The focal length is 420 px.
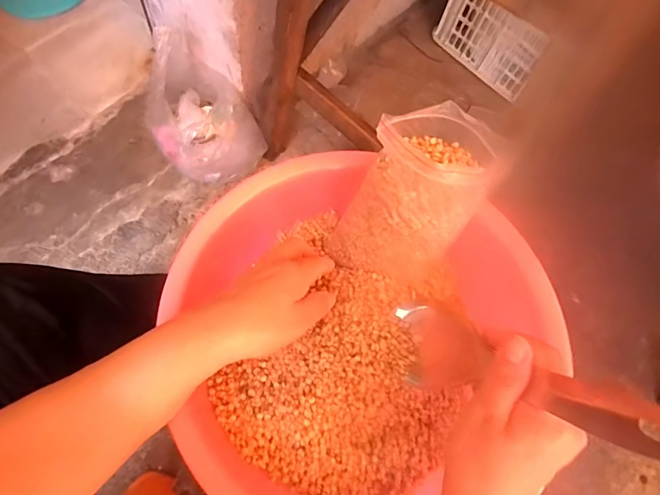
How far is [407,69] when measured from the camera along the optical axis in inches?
41.68

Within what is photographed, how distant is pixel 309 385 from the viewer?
360 millimetres

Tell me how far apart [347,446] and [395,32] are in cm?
106.2

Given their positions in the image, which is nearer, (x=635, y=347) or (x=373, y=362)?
(x=373, y=362)

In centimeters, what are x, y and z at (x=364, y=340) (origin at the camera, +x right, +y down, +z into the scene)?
(2.7, 7.8, 35.8)

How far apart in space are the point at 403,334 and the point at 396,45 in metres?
0.949

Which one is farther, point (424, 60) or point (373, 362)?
point (424, 60)

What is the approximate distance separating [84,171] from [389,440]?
0.846m

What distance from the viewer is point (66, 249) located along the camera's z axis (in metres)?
0.809

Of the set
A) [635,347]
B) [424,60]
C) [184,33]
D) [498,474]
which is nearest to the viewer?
[498,474]

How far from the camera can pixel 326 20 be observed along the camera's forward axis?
30.94 inches

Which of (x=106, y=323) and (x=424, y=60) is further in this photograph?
(x=424, y=60)

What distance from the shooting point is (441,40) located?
1136 millimetres

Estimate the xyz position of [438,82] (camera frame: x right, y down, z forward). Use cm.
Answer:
(25.4, -39.4, 102.7)

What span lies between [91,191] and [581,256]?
1.073 metres

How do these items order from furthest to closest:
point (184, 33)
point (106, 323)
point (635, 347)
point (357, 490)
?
point (635, 347) > point (184, 33) > point (106, 323) > point (357, 490)

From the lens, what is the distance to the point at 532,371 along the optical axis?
26.9 cm

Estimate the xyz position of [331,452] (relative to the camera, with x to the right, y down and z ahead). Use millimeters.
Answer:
(0, 168, 350)

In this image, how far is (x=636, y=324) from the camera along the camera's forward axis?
918 millimetres

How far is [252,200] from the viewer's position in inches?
14.89

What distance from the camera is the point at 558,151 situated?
1033 mm

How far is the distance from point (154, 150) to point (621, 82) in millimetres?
1079

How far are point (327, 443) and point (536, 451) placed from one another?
0.158 m
